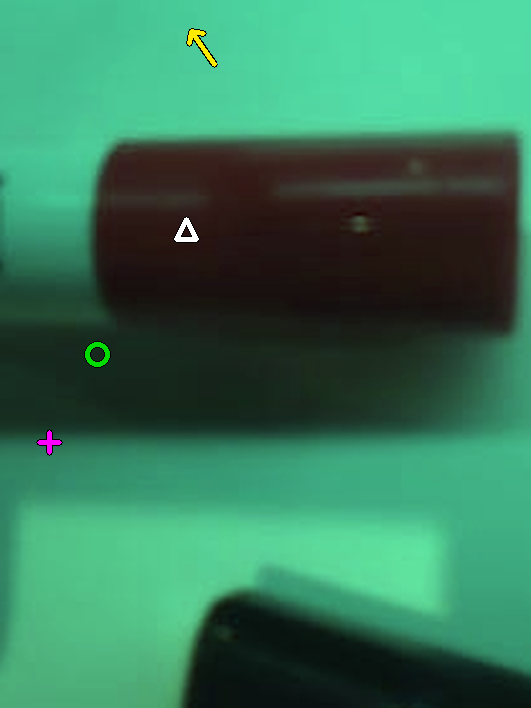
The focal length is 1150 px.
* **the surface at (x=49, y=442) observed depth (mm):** 105
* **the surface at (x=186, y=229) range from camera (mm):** 80
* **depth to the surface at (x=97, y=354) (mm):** 104
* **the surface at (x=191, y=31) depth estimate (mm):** 107
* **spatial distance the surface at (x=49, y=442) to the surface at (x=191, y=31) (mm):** 40
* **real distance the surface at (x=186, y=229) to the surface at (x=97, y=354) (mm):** 28
